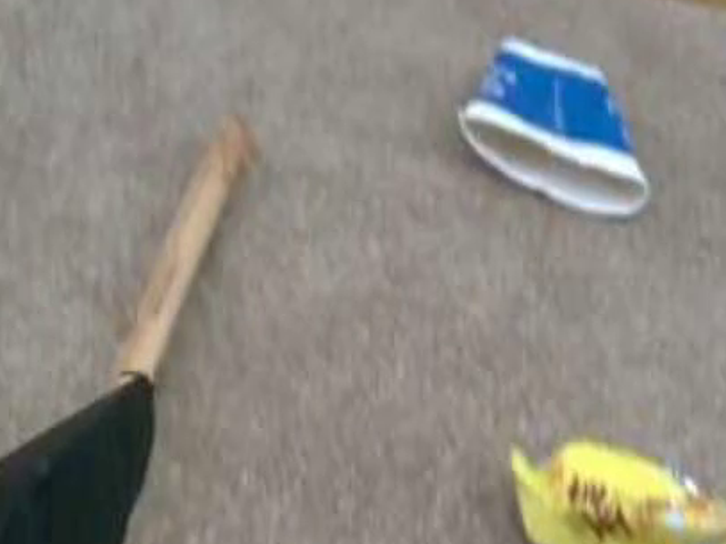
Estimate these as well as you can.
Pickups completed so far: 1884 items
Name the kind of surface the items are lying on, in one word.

Carpet

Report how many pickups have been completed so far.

So far, 1884 items have been picked up.

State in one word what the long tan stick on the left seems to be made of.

Wood

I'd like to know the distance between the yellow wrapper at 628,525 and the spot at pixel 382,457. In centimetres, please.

The distance separating the yellow wrapper at 628,525 and the spot at pixel 382,457 is roughly 10.5 cm.

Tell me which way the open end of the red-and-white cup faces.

The cup is blue and white, not red; its open end faces the bottom of the photo.

